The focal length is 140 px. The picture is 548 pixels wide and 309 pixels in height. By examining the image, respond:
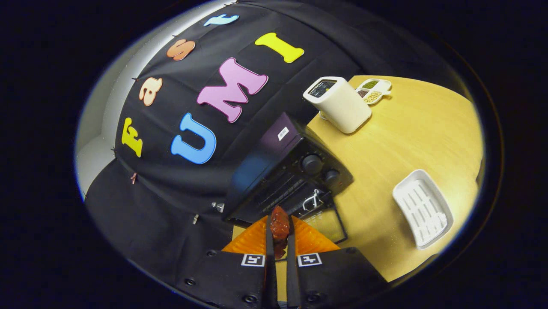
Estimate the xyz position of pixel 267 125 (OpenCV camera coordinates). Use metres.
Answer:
(-0.060, -0.226, 0.787)

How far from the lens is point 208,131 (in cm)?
75.1

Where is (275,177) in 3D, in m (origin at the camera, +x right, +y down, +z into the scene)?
(-0.005, 0.037, 0.261)

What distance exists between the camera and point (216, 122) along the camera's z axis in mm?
739

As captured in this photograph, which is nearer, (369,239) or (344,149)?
(369,239)

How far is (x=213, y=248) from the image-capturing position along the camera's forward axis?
2.500ft

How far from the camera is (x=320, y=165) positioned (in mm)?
244

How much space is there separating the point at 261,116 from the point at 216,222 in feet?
3.08

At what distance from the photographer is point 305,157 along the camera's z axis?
244 mm

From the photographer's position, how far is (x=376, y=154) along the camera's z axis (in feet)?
0.97

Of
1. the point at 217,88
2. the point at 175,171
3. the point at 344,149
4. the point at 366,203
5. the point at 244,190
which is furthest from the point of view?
the point at 175,171

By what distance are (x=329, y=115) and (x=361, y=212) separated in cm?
30.6

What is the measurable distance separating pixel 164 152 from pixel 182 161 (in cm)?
17.0

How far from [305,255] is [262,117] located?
0.78 metres

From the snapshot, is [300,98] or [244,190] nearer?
[244,190]

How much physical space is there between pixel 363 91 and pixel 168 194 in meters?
1.40

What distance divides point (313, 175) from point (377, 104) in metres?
0.38

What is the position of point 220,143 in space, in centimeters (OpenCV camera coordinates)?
(-34.7, -11.8, 79.3)

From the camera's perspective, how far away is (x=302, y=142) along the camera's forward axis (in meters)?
0.23

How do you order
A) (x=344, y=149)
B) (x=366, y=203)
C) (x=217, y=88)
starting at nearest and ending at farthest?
(x=366, y=203), (x=344, y=149), (x=217, y=88)

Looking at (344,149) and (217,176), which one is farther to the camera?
(217,176)

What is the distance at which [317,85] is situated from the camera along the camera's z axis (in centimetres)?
42.7

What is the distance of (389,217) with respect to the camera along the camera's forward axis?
183 mm
